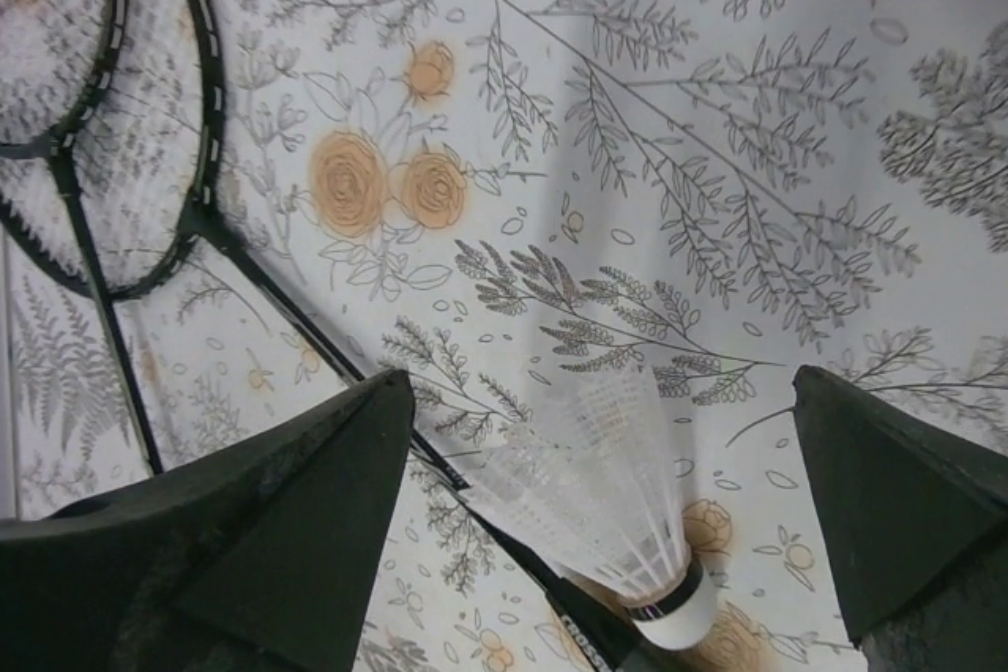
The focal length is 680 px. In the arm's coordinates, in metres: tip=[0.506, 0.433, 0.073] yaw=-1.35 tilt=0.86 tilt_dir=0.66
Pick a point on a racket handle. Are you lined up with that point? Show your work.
Racket handle: at (62, 168)
Going straight down, the gripper lands at: (693, 340)
Gap right in the picture ~ -0.302 m
Gap up in the picture ~ 0.060 m
Picture right, in the arm's axes = (cos(yaw), sin(yaw)) = (cos(-1.35), sin(-1.35)) = (0.219, -0.976)
Picture up, in the arm's axes = (-sin(yaw), cos(yaw)) = (0.976, 0.219)
Move = gap right * picture right + gap up * picture up = -0.302 * (0.219, -0.976) + 0.060 * (0.976, 0.219) = (-0.008, 0.308) m
New position = tip + move = (0.506, 0.433) + (-0.008, 0.308) = (0.498, 0.741) m
Distance to move = sqrt((-0.008)**2 + 0.308**2) = 0.308 m
Lined up (within 0.02 m)? 0.308 >= 0.02, so no
